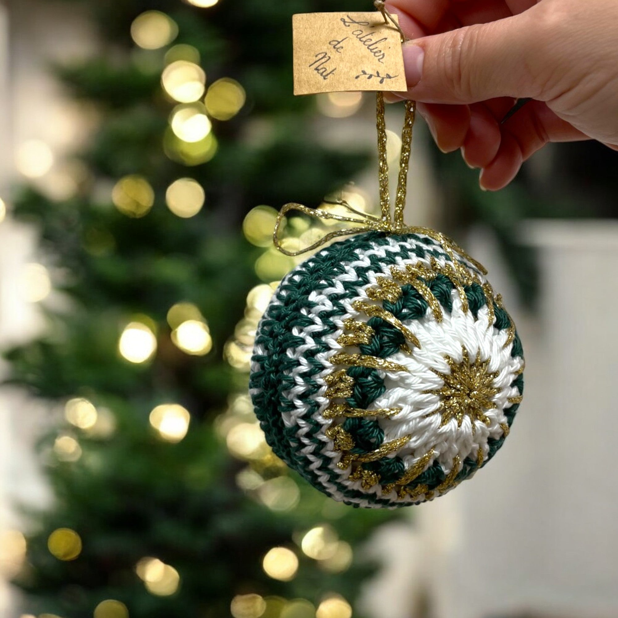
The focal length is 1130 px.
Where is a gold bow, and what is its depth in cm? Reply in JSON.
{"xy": [385, 201], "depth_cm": 34.2}
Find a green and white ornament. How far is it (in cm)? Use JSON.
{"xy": [385, 368], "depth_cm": 30.9}
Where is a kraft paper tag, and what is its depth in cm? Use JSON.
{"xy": [346, 53], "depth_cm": 32.5}
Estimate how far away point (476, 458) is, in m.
0.328
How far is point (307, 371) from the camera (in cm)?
31.2
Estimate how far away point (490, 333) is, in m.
0.324
